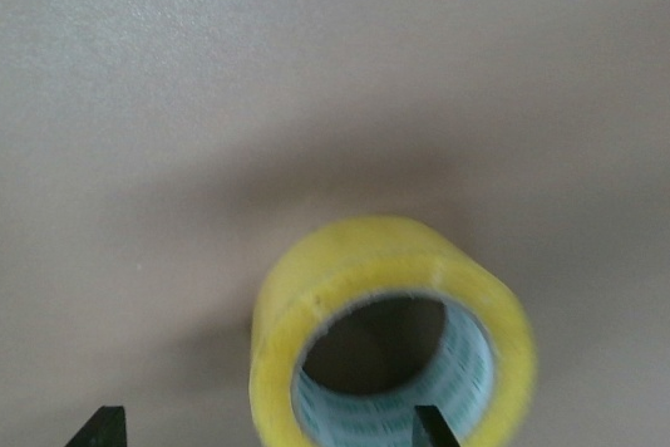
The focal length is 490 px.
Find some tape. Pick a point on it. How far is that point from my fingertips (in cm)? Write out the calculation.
Where the fingertips would meet: at (270, 416), depth ≈ 16.4 cm
Tape: at (363, 274), depth ≈ 15.5 cm
Forward = object depth − fingertip depth = 15.5 − 16.4 = -0.9 cm
Right of the fingertips ≈ 3.0 cm
Down from the fingertips ≈ -4.9 cm
Total distance = √(forward² + right² + down²) = √((-0.9)² + 3.0² + (-4.9)²) = 5.8 cm
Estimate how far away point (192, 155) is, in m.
0.194
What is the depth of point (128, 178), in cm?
19.4
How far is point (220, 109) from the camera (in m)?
0.190
